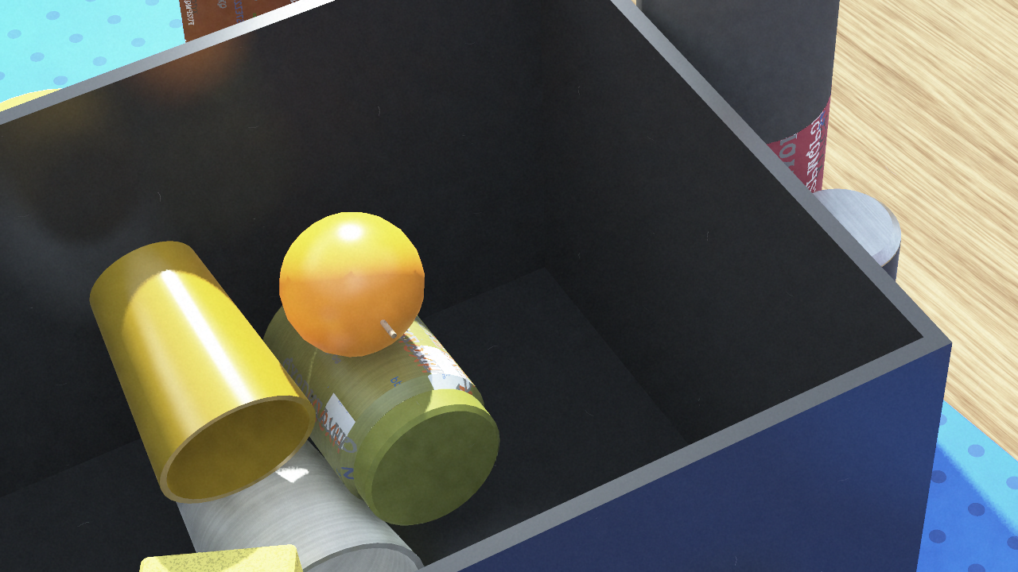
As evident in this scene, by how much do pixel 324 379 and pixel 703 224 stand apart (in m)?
0.174

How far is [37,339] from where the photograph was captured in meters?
1.120

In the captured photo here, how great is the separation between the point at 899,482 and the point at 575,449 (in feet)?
0.775

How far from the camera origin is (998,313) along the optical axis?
2396mm

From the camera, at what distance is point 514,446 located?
118.9 centimetres

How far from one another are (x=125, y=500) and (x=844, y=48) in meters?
1.619

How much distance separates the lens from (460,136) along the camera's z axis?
1175mm

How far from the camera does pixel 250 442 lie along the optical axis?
107.7 cm

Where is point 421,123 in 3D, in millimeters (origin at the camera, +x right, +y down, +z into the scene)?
(-40, -74, 1156)

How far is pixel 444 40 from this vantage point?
1.129 meters

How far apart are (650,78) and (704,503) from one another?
22.3 centimetres

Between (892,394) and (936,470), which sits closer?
(892,394)

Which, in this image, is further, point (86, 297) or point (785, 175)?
point (86, 297)

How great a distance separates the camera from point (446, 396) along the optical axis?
1.054m

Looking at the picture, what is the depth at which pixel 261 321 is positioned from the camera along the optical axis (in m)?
1.187

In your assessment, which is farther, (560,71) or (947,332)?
(947,332)

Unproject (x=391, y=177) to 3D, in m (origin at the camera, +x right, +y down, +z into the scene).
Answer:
(-0.054, -0.050, 1.169)

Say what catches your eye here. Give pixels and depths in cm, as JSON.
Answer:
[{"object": "jar", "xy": [394, 421], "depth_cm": 104.5}]
